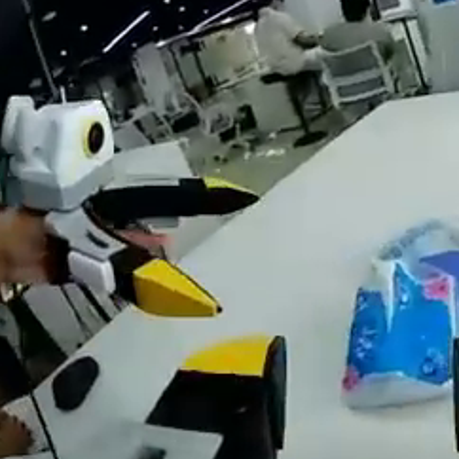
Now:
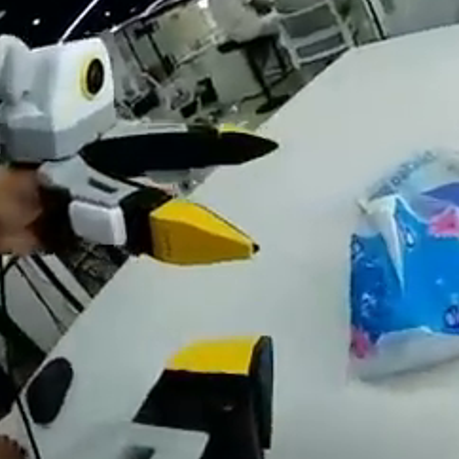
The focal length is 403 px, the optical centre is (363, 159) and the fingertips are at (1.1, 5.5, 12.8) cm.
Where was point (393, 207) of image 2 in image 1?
[393, 270]
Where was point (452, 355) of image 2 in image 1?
[427, 396]
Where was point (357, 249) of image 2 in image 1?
[361, 300]
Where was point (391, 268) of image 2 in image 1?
[384, 321]
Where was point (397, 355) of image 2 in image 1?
[380, 392]
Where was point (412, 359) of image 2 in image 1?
[392, 396]
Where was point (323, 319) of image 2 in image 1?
[325, 356]
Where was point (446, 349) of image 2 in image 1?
[421, 391]
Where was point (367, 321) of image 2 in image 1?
[359, 361]
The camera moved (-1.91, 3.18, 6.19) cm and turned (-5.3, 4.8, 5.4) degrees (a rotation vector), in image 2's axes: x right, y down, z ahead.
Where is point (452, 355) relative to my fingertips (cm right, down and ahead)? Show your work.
Same point in image 1: (427, 396)
Lens distortion: too large to triangulate
Estimated depth ≈ 24.0 cm
Right of the camera ≈ 5.9 cm
Down from the camera ≈ 13.0 cm
Offset = (right, down, depth) - fingertips = (5.9, 13.0, 24.0) - (1.1, 5.5, 12.8) = (4.8, 7.5, 11.2) cm
If I closed now, would that point be between the fingertips? no
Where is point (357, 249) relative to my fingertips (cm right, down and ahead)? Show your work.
Same point in image 1: (361, 300)
Lens distortion: small
Without the rotation = (361, 300) rotated by (5.3, -4.8, -5.4) degrees = (339, 261)
Disparity in x = 339 - 357 = -18 px
Pixels from centre = 339 - 363 = -24 px
Depth = (focal length × move right - pixels from centre × move ahead) / disparity = (403 × (-1.91) - (-24) × 6.19) / (-18) = (-769.73 - (-148.56)) / (-18) = -621.17 / (-18) = 34.5 cm
Right of the camera = (x - centre x) × depth / focal length = (357 - 363) × 34.5 / 403 = -0.5 cm
Down from the camera = (y - centre y) × depth / focal length = (249 - 159) × 34.5 / 403 = 7.7 cm
Offset = (right, down, depth) - fingertips = (-0.5, 7.7, 34.5) - (1.1, 5.5, 12.8) = (-1.6, 2.2, 21.7) cm
If I closed now, would that point be between the fingertips? no
